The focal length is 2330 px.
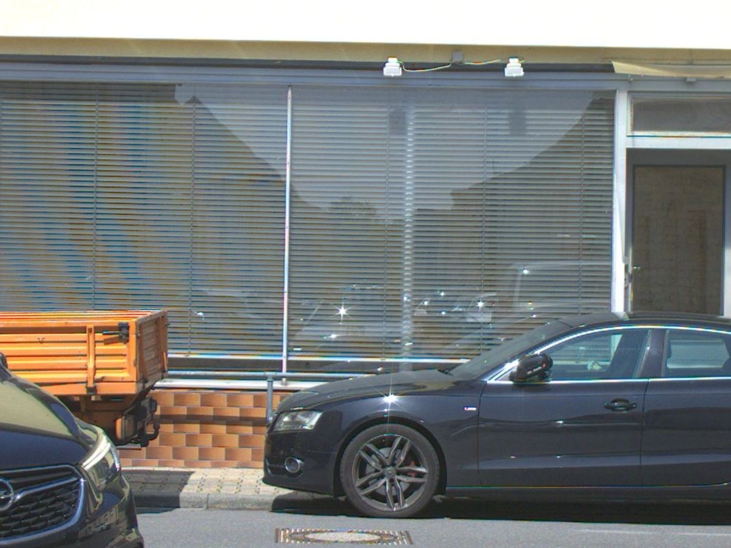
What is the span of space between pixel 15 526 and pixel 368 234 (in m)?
14.1

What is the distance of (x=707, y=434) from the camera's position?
49.9 feet

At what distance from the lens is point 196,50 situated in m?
18.2

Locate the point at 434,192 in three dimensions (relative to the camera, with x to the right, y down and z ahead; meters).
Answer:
(0.54, -0.64, 18.36)

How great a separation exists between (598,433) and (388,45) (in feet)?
14.1

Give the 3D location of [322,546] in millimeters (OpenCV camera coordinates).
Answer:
(-237, 1510, 12953)

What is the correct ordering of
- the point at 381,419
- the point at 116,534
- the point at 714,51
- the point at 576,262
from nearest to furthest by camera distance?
the point at 116,534 < the point at 381,419 < the point at 714,51 < the point at 576,262

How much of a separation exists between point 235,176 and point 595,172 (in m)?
5.01

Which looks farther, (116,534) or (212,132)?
(212,132)

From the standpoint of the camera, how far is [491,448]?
49.8 ft

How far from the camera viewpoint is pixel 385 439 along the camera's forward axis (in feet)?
50.2

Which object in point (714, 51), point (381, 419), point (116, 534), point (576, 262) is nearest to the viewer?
point (116, 534)

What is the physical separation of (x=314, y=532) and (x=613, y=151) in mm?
5686

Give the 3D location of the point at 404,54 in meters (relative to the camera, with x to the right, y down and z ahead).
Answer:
(0.31, -1.70, 18.18)

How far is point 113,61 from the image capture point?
59.6 ft

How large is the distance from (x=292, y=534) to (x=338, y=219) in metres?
8.85

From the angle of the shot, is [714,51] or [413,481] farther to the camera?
[714,51]

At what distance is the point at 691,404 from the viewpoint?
15211 millimetres

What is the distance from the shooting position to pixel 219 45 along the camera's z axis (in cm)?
1816

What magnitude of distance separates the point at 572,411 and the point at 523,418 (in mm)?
322

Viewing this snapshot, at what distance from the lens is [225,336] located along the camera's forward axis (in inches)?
875

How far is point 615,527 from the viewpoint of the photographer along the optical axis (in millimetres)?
14881

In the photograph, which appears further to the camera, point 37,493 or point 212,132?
point 212,132
